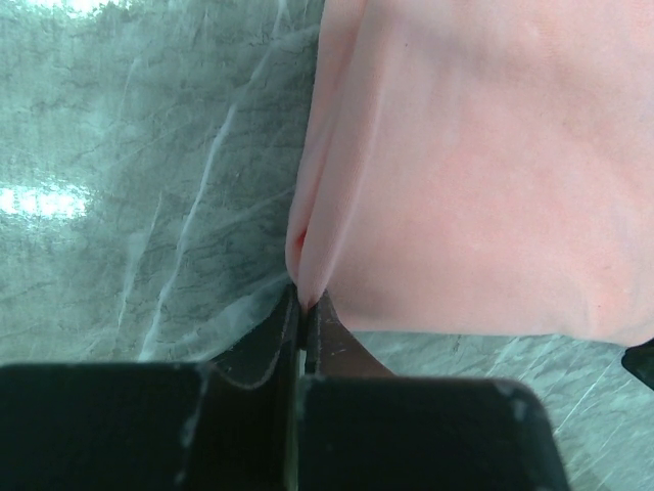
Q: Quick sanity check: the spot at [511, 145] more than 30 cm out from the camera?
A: no
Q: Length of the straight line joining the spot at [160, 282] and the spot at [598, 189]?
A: 18.1 cm
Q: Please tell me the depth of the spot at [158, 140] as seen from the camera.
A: 11.7 cm
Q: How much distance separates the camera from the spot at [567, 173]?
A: 16.2 cm
